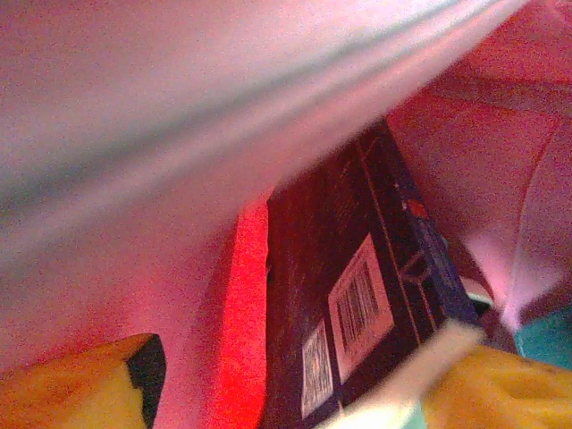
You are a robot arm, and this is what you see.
distance camera the spot at pixel 460,373
=> 7.1 centimeters
What's the distance between the spot at pixel 514,391 and the spot at pixel 463,391?
=> 1.2 centimeters
Find the depth of the spot at pixel 440,381.
=> 7.9 centimeters
Find the distance between the spot at pixel 460,373 and the spot at pixel 469,399.
=> 0.5 centimeters
Depth reading at the spot at pixel 469,399?
=> 6.6 centimeters
